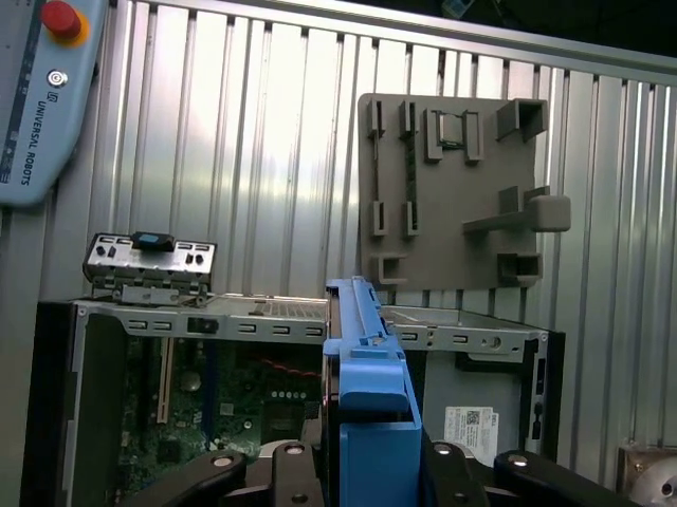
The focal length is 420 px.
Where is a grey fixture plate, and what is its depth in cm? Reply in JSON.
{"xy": [444, 202], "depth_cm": 46.8}
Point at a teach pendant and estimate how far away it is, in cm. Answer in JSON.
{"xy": [41, 106], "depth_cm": 38.4}
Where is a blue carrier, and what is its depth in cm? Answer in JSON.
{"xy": [365, 360], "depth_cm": 12.2}
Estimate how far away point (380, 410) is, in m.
0.111
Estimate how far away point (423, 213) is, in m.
0.464
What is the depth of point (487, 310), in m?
0.483
